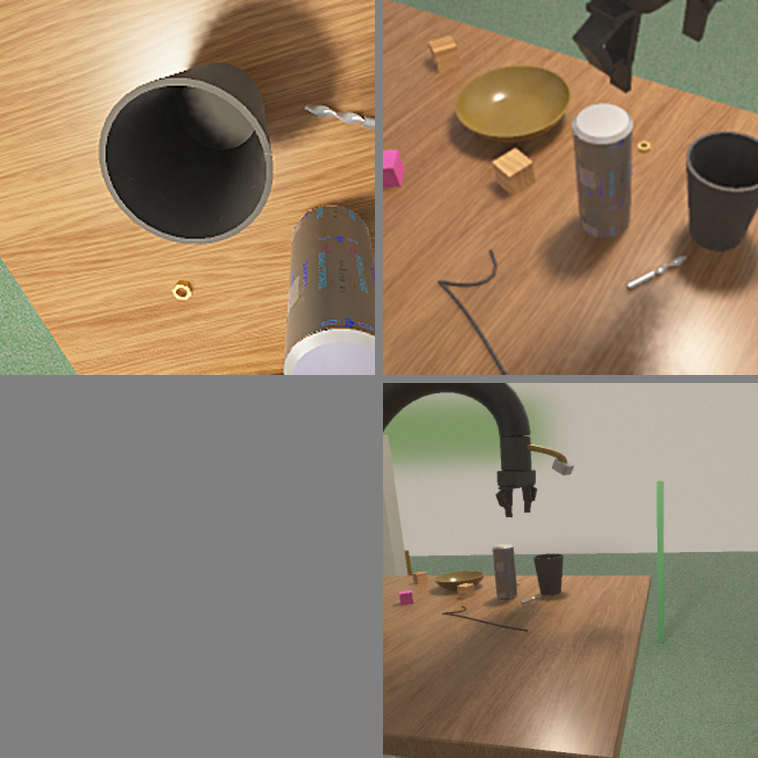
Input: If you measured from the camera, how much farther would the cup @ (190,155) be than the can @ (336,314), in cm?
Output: by 9.1 cm
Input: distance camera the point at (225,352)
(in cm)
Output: The camera is 39.2 cm from the point at (225,352).
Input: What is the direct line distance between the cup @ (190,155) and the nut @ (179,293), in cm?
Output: That's roughly 12.0 cm.
